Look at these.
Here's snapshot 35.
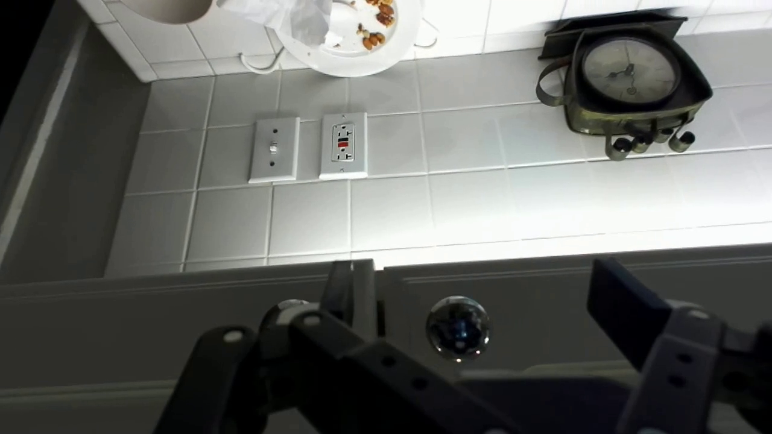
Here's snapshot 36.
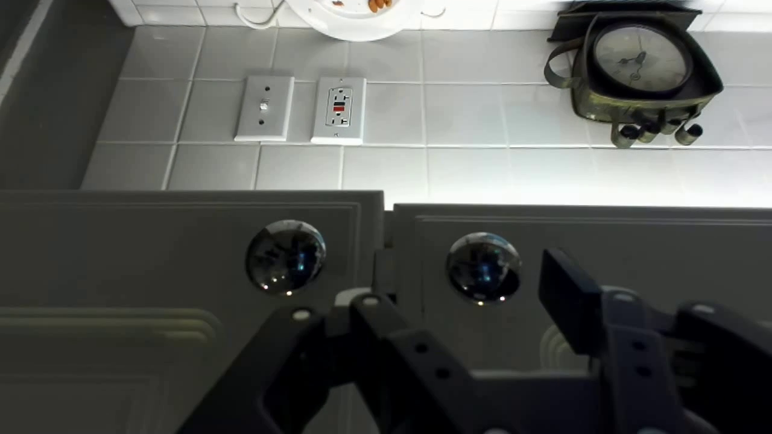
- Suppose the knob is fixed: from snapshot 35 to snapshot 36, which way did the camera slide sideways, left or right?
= right
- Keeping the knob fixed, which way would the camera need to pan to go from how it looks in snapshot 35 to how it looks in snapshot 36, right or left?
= right
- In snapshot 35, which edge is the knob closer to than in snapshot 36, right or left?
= right
